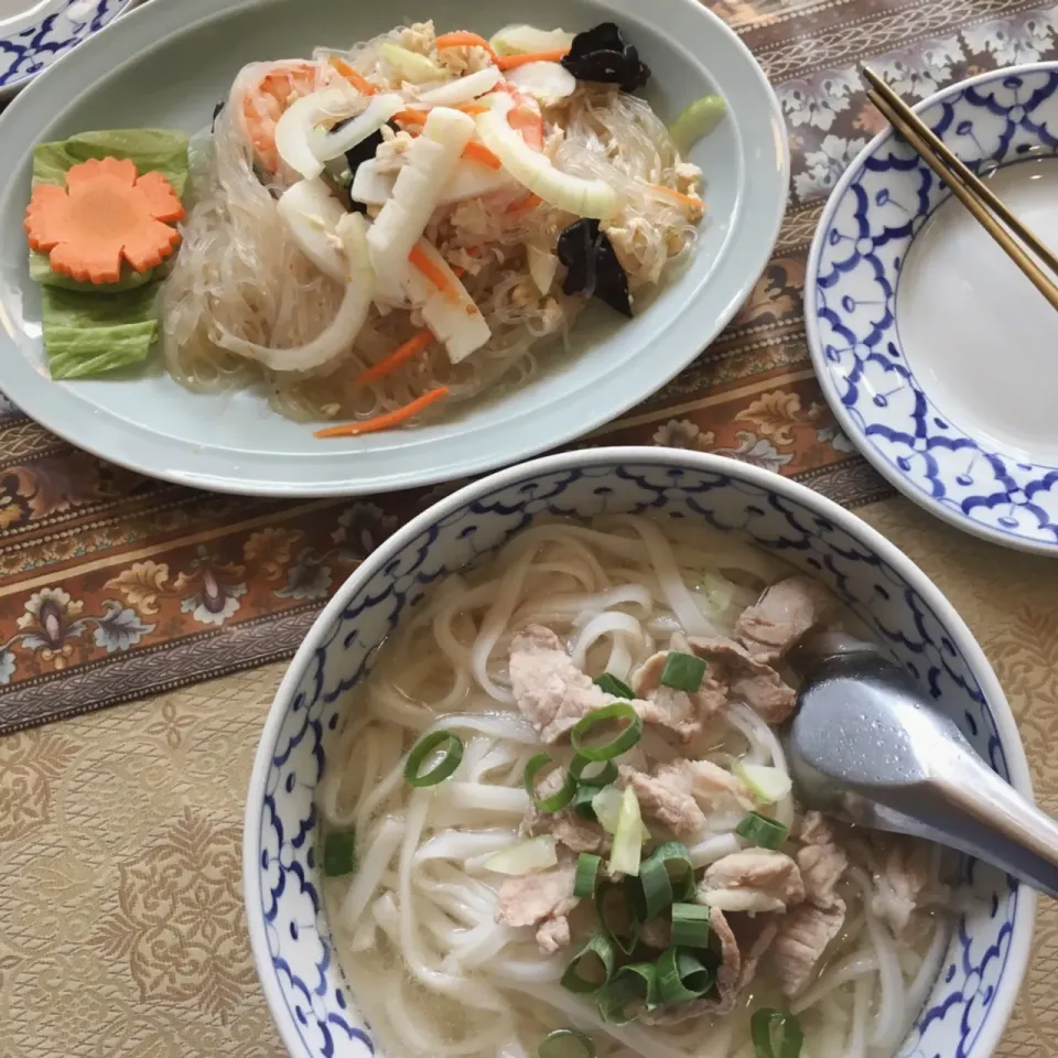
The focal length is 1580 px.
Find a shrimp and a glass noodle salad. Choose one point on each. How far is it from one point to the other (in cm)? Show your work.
Shrimp: at (278, 100), depth ≈ 47.3 cm
Glass noodle salad: at (421, 216), depth ≈ 44.2 cm
Offset across the image ≈ 6.1 cm
Depth offset = 47.3 − 44.2 = 3.1 cm
Total distance = √(offset across the image² + depth offset²) = √(6.1² + 3.1²) = 6.8 cm
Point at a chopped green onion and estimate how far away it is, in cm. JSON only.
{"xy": [627, 837], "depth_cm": 36.1}
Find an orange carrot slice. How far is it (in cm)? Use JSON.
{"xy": [104, 220], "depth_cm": 46.4}
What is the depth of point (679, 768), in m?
0.378
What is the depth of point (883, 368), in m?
0.436
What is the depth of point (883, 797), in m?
0.360
